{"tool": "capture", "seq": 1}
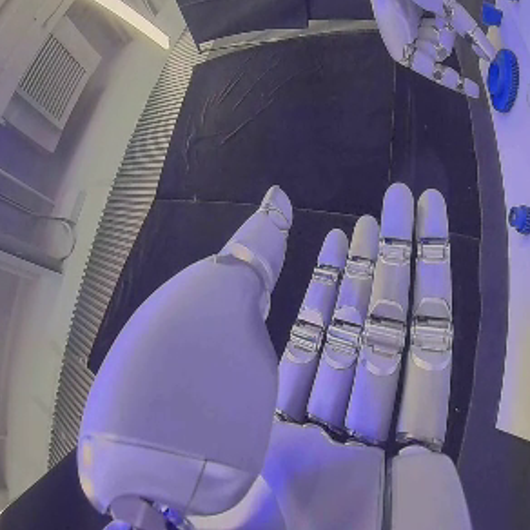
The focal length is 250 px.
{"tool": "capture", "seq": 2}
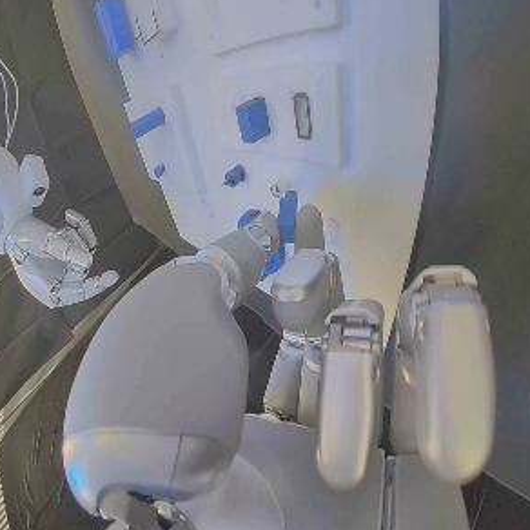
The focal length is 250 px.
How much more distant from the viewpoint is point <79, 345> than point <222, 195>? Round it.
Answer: About 0.7 meters.
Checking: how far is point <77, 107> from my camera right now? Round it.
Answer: About 0.8 meters.
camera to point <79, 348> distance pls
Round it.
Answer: About 1.0 meters.
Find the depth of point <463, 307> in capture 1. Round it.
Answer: About 0.5 meters.
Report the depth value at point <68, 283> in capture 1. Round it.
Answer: About 1.2 meters.
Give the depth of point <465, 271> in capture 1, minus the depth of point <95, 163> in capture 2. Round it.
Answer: -0.4 meters.
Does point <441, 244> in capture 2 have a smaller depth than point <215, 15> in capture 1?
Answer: Yes.
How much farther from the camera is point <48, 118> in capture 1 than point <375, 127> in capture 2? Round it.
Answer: 1.3 meters.
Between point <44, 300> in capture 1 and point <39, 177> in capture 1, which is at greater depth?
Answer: Point <39, 177> in capture 1.
